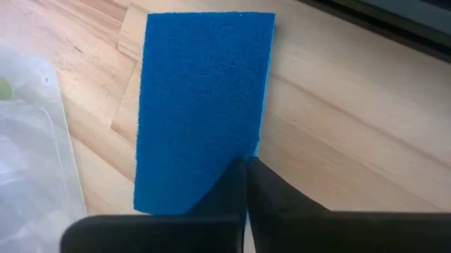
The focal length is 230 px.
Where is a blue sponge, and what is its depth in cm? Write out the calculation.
Location: (206, 62)
Opposite edges: (140, 106), (261, 118)
Size in the image = sqrt((261 - 140)**2 + (118 - 106)**2) = 122 px
True size ~ 6.3 cm
Distance from the camera = focal length * true size / size in the image = 230 * 6.3 / 122 = 11.9 cm
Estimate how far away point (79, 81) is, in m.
0.15
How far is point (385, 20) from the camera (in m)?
0.09
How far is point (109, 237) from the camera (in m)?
0.04
